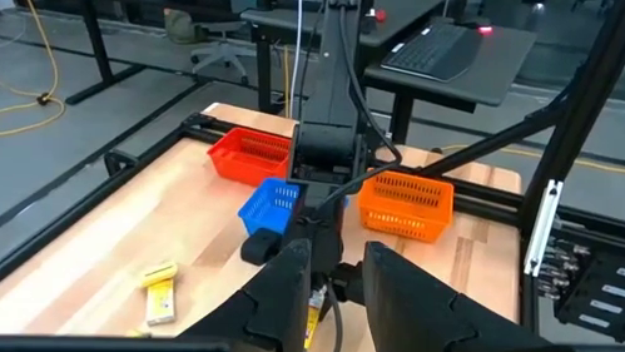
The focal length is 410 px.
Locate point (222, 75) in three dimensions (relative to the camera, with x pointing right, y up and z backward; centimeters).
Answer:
(-75.5, 83.3, -337.1)

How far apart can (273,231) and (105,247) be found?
0.299m

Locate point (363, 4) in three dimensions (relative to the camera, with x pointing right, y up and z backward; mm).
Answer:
(60, 201, -482)

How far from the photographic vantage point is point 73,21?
14.596 feet

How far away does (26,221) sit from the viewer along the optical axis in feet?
6.291

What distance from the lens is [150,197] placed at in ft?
2.502

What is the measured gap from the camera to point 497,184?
0.827 m

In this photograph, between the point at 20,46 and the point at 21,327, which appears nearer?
the point at 21,327

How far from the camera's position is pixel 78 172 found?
225.0 centimetres

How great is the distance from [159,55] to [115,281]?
3.554 metres

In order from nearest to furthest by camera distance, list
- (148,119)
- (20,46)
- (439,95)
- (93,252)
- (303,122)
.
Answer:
(303,122), (93,252), (439,95), (148,119), (20,46)

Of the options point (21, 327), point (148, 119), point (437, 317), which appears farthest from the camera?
point (148, 119)

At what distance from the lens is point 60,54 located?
3657mm

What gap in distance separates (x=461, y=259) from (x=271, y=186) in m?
0.344

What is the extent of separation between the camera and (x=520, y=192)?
816mm

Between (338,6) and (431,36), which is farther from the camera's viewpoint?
(431,36)

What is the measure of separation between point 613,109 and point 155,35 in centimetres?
412.7

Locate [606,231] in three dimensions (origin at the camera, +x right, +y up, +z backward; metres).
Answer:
(0.509, -0.096, -0.713)

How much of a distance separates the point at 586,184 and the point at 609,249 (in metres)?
1.949

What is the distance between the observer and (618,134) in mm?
2797

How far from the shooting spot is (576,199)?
7.274 feet

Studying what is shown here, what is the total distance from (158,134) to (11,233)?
103.6 cm

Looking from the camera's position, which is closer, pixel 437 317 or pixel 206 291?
pixel 437 317
